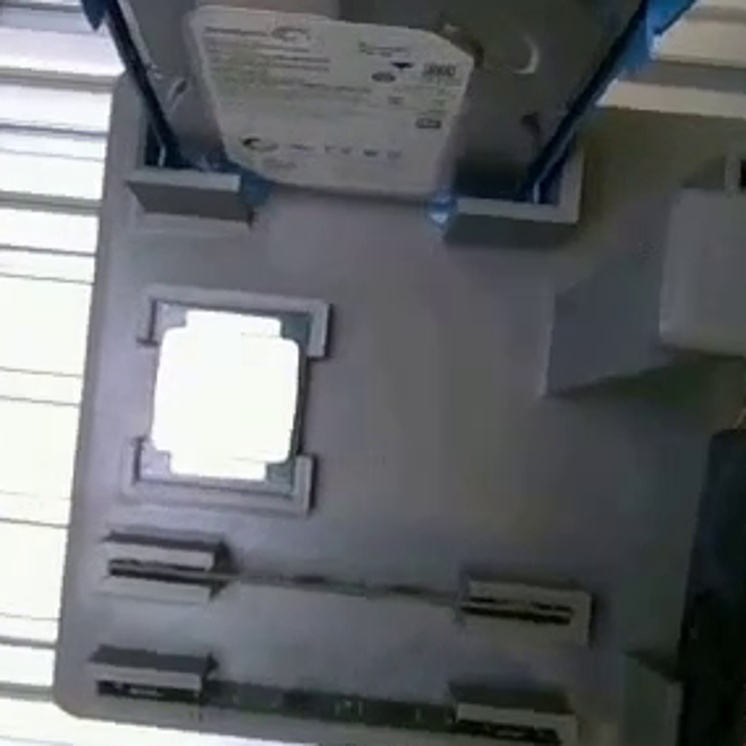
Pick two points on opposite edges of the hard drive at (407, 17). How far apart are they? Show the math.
True span ≈ 11.1 cm
Edges: (88, 5), (666, 28)
Span in pixels = sqrt((666 - 88)^2 + (28 - 5)^2) = 578 px
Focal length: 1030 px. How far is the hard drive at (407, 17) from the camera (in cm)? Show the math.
Distance from the camera = focal length * true span / span in pixels = 1030 * 11.1 / 578 = 19.8 cm
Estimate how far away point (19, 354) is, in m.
0.333
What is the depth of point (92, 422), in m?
0.325
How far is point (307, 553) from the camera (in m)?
0.322
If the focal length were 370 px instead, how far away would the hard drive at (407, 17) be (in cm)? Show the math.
Distance from the camera = focal length * true span / span in pixels = 370 * 11.1 / 578 = 7.1 cm
